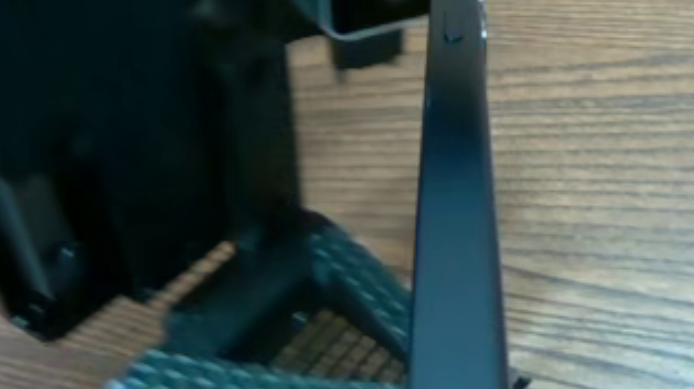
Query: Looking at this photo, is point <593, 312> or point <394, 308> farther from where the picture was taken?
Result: Point <593, 312>, I'd say.
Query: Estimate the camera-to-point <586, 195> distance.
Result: Maybe 300 millimetres.
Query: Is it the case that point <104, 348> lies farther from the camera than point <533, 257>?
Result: Yes
